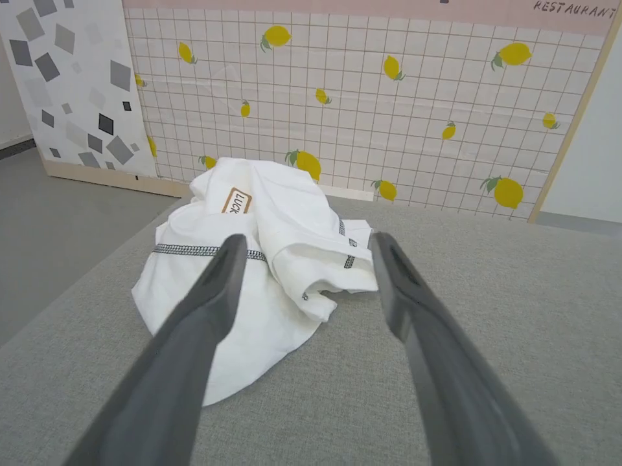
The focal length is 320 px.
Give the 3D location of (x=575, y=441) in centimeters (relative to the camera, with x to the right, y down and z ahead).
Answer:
(17.4, 13.8, 21.0)

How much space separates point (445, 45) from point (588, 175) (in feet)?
2.187

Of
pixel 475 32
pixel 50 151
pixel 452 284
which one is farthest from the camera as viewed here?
pixel 50 151

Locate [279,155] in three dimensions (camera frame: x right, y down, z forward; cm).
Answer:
(-10.0, -24.6, 99.2)

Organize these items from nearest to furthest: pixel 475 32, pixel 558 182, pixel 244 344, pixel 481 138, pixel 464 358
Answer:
pixel 464 358, pixel 244 344, pixel 475 32, pixel 481 138, pixel 558 182

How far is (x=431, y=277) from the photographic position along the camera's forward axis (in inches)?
13.34

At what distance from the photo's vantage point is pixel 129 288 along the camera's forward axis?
0.315 m

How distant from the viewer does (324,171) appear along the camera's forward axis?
100.7 cm

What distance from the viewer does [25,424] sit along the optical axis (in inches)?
7.96

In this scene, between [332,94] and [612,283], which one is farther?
[332,94]

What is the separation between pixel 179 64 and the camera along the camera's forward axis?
2.991 feet

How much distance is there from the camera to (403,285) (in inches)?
3.81

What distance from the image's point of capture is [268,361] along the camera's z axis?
24.1cm

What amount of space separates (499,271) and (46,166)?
1.629 metres

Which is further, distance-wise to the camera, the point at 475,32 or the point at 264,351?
the point at 475,32

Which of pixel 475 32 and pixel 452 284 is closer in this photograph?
pixel 452 284

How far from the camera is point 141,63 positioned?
93.1 cm

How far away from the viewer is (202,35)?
854 millimetres

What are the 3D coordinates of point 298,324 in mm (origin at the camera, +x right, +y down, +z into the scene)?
(-11, 76, 266)

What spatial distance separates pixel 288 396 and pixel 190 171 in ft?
3.354

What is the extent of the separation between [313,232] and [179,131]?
92.7 cm

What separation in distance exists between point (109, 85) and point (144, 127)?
0.539 feet

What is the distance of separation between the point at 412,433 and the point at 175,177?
1140mm
